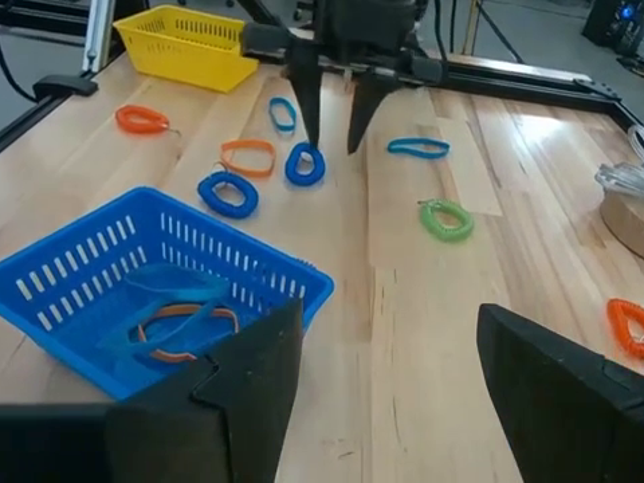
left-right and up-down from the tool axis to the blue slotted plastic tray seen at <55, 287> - Left 19 cm / down 6 cm.
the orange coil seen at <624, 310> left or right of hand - Right.
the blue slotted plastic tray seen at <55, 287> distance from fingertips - 24 cm.
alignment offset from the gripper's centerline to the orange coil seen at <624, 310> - Right 20 cm / down 12 cm.
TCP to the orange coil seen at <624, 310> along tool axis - 21 cm.
